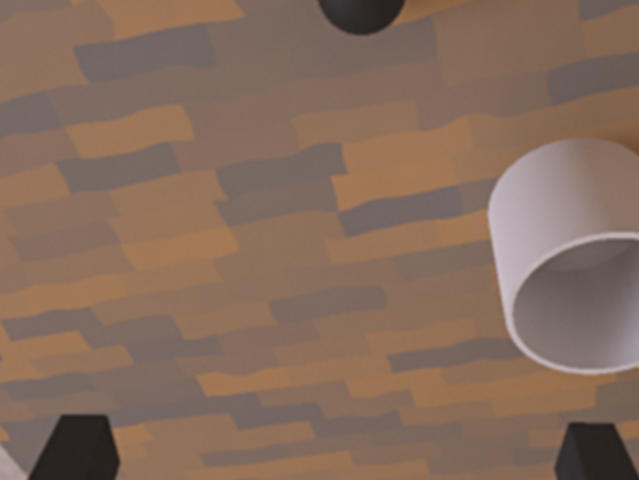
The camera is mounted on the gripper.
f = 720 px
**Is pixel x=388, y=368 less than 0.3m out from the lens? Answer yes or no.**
no

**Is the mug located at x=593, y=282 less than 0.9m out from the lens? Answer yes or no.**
yes

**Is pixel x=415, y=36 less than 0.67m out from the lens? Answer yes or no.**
yes

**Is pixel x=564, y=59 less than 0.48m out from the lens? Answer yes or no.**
yes

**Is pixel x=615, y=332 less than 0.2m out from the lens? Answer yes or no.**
no

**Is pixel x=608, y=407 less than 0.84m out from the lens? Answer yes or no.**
yes

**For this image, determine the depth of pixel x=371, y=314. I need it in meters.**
0.463

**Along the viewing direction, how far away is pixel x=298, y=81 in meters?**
0.364

